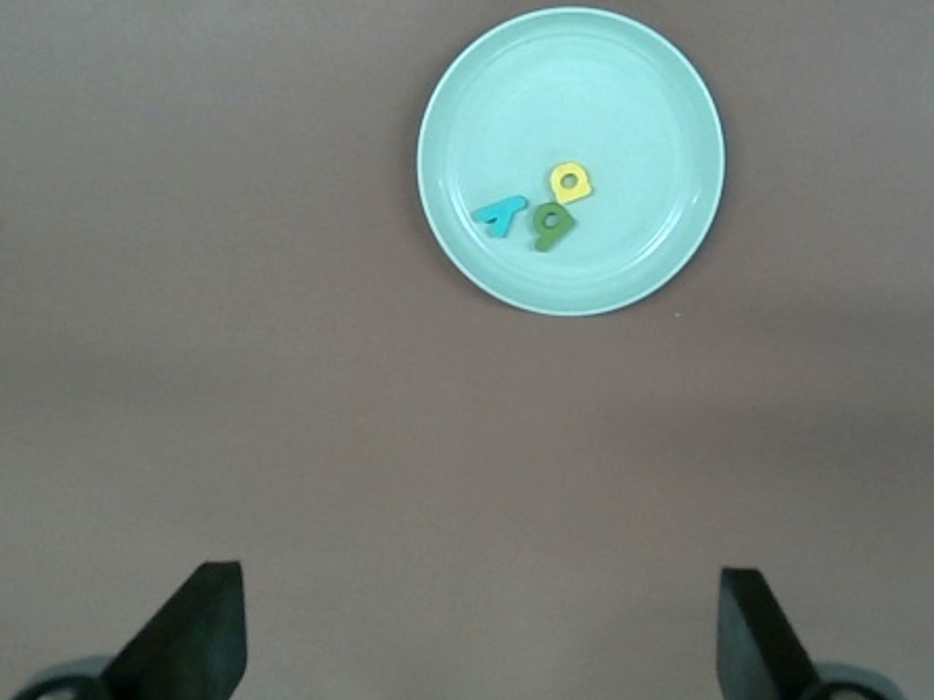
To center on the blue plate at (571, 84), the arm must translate right.
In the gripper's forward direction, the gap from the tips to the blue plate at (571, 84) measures 39 cm.
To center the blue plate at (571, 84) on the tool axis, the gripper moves 3 cm to the right and 15 cm up.
